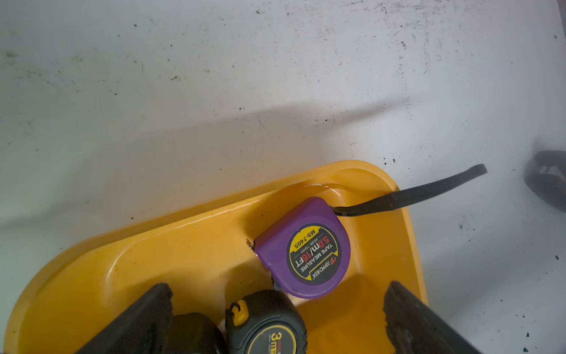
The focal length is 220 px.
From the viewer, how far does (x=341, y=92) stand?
22.7 cm

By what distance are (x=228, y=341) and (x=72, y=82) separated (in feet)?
0.71

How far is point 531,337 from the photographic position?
1.023ft

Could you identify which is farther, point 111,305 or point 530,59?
point 530,59

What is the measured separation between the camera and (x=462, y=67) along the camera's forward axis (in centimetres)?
27.4

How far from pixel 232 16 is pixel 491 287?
418mm

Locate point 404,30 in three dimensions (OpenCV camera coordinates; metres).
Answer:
(0.137, -0.157, 0.249)

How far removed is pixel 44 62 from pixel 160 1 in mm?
97

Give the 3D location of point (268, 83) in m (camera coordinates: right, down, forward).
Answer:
(-0.014, -0.082, 0.205)

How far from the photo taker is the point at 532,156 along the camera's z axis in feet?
1.02

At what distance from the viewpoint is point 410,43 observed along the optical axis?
251mm

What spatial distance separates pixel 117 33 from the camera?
6.70 inches

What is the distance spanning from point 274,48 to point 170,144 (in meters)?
0.13

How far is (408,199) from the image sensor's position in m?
0.16

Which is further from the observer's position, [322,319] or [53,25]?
[322,319]

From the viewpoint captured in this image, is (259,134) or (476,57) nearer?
(259,134)

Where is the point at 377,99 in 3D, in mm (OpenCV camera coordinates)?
(102, -79, 239)

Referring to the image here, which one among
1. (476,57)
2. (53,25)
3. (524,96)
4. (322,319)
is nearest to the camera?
(53,25)

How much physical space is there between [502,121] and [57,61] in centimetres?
47.8

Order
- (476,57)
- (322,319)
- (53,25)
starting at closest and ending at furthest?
(53,25), (322,319), (476,57)

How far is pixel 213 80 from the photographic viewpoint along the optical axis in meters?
0.19

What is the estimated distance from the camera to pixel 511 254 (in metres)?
0.30

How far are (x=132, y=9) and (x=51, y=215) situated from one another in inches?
6.38
